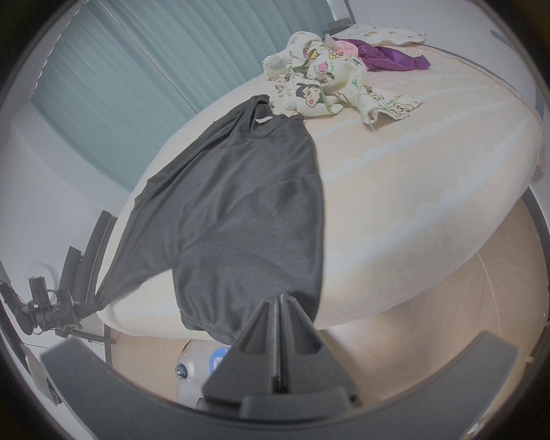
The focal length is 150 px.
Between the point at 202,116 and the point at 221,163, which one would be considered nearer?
the point at 221,163

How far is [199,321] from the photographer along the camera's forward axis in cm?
11.3

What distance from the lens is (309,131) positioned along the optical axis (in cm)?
18.8

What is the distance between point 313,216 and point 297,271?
0.04 meters

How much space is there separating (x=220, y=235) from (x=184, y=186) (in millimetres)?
187

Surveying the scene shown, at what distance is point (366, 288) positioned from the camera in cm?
9.2

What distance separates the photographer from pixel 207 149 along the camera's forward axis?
0.937 feet

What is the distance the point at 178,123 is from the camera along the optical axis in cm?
127.4

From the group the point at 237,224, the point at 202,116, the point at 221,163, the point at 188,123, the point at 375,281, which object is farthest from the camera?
the point at 188,123

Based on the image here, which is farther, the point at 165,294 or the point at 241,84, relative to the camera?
the point at 241,84

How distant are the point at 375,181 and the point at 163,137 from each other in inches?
82.20

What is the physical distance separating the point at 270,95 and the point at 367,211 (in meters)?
0.46

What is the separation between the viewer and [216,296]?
0.12m

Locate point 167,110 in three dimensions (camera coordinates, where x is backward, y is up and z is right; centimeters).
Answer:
(-111.7, 115.7, -113.6)

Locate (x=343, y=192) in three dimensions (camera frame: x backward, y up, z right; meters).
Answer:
(-0.120, 0.023, 0.059)

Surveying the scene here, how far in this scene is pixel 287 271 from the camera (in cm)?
10.2

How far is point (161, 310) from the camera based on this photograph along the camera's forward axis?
148 millimetres

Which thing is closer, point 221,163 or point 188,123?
point 221,163

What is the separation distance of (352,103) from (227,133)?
24.0cm

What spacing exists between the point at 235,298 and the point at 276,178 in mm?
117

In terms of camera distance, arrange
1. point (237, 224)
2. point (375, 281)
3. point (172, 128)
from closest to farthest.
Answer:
point (375, 281) < point (237, 224) < point (172, 128)

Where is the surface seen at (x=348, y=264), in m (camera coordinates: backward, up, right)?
(-0.096, -0.031, 0.052)

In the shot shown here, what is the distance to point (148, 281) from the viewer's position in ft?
0.58
